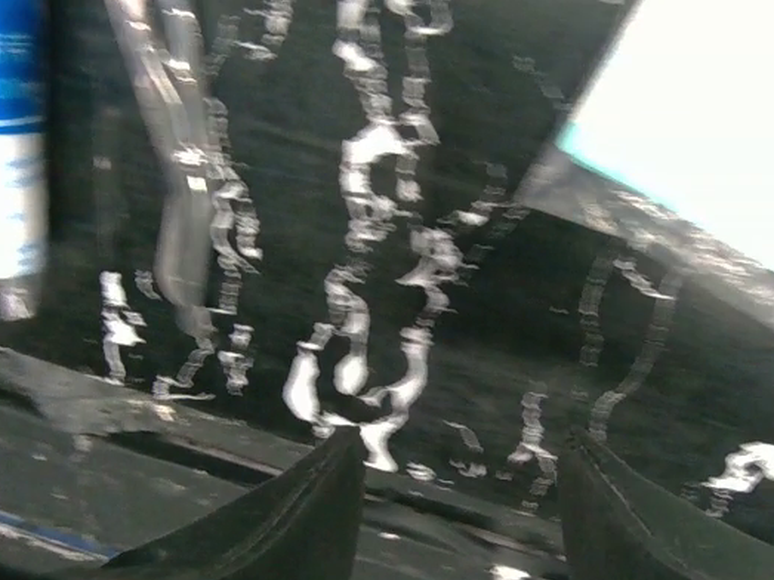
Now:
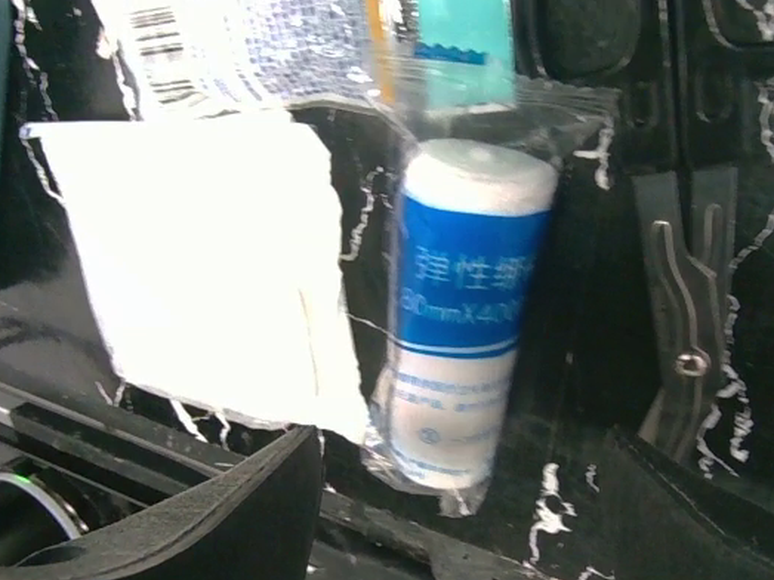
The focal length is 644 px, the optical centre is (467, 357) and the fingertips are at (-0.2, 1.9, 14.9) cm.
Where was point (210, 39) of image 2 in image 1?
out of view
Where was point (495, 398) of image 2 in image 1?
[18, 180]
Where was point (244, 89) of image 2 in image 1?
out of view
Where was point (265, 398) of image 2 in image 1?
out of view
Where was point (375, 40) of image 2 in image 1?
out of view
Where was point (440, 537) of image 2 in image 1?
[35, 363]
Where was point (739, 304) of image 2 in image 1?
[226, 108]
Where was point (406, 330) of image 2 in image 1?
out of view
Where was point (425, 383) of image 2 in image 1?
out of view
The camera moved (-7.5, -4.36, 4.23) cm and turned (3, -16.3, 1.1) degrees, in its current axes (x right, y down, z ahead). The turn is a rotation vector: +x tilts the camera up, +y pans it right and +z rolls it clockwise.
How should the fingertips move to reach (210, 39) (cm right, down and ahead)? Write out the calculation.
Match in image 1: out of view, so can't triangulate
Depth: about 14.4 cm
Right of the camera = (x - centre x) * depth / focal length = (210 - 467) * 14.4 / 644 = -5.7 cm
Down from the camera = (y - centre y) * depth / focal length = (39 - 357) * 14.4 / 644 = -7.1 cm
Offset = (right, down, depth) - fingertips = (-5.7, -7.1, 14.4) - (-0.2, 1.9, 14.9) = (-5.5, -9.0, -0.5) cm
If I closed now, would that point be between the fingertips? no
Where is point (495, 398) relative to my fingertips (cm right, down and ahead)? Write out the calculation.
Match in image 1: (18, 180)
Lens distortion: small
Without the rotation = (18, 180) rotated by (-3, 16.3, -1.1) degrees = (251, 243)
Disparity in x = 251 - 495 = -244 px
Pixels from centre = 251 - 467 = -216 px
Depth = (focal length * move right - pixels from centre * move ahead) / disparity = (644 * (-7.5) - (-216) * 4.23) / (-244) = (-4830 - (-913.68)) / (-244) = -3916.32 / (-244) = 16.1 cm
Right of the camera = (x - centre x) * depth / focal length = (495 - 467) * 16.1 / 644 = 0.7 cm
Down from the camera = (y - centre y) * depth / focal length = (398 - 357) * 16.1 / 644 = 1.0 cm
Offset = (right, down, depth) - fingertips = (0.7, 1.0, 16.1) - (-0.2, 1.9, 14.9) = (0.9, -0.9, 1.2) cm
If I closed now, would that point be between the fingertips? maybe
